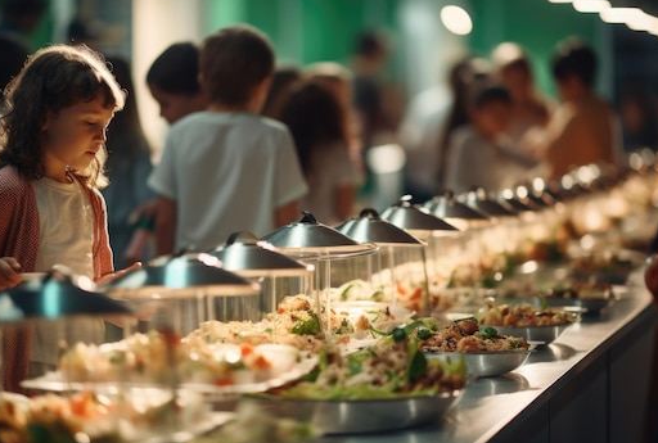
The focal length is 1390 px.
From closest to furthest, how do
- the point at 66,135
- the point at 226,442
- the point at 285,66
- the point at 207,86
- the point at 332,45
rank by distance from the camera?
the point at 226,442, the point at 66,135, the point at 207,86, the point at 285,66, the point at 332,45

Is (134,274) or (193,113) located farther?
(193,113)

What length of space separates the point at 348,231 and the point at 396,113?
1271cm

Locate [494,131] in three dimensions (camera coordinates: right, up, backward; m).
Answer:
(0.98, 0.54, -8.28)

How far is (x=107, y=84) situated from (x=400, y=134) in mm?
12126

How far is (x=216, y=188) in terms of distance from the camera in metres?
5.11

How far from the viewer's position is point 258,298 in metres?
3.66

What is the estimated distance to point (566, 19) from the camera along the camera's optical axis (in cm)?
1560

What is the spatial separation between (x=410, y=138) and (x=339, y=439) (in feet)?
30.9

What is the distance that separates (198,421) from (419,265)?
6.12 ft

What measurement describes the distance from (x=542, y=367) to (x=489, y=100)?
175 inches

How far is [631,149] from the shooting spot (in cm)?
1382

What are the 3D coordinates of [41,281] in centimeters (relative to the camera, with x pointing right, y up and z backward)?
(-51, -11, -247)

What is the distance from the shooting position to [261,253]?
9.74ft

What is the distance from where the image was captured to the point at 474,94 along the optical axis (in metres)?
8.29

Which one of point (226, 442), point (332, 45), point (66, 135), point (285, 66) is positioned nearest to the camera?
point (226, 442)

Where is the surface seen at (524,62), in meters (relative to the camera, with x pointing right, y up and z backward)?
(1.42, 1.16, -10.12)

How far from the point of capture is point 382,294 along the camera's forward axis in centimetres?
423

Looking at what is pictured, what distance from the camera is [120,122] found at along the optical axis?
5427 millimetres

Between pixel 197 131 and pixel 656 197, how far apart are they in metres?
5.24

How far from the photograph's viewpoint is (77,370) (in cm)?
268

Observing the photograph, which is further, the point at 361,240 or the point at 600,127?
the point at 600,127

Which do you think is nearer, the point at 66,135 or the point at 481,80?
the point at 66,135
